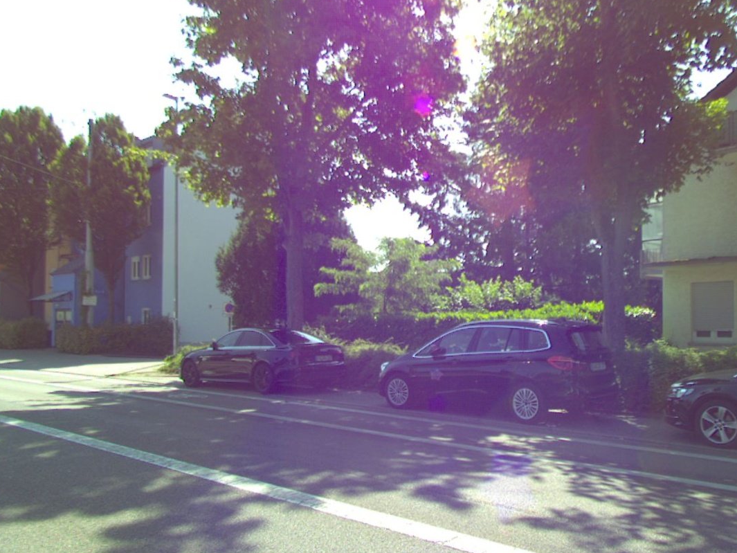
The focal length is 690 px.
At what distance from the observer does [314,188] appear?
64.6 feet

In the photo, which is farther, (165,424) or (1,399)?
(1,399)

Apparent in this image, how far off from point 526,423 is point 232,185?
1223cm

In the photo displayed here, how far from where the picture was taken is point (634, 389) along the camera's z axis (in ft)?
38.5

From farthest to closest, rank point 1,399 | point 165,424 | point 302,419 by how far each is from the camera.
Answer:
point 1,399, point 302,419, point 165,424

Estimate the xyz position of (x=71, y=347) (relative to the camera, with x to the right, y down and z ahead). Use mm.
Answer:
(-13593, 3221, 32984)

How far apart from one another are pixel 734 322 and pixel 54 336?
111ft

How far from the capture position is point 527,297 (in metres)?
25.2

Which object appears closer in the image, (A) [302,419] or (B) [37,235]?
(A) [302,419]

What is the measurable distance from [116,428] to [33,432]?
977 millimetres

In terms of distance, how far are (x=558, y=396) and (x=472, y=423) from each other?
1563 mm

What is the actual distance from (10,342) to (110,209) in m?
11.6

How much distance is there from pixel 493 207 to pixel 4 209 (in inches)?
1066

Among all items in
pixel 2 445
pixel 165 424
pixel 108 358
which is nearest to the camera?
pixel 2 445

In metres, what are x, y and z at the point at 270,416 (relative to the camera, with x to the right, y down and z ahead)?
(-1.59, 2.24, 11.45)

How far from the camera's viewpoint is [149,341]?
34.3 metres

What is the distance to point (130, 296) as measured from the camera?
124 ft

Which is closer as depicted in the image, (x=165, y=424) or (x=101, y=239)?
(x=165, y=424)

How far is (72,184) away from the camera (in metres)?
34.9

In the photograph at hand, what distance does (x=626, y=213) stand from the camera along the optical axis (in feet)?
41.3

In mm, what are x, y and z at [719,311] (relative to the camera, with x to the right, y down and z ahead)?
(9892, 939, 18683)

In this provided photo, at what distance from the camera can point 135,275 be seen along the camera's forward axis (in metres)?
37.8

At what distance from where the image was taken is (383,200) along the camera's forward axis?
69.6 ft
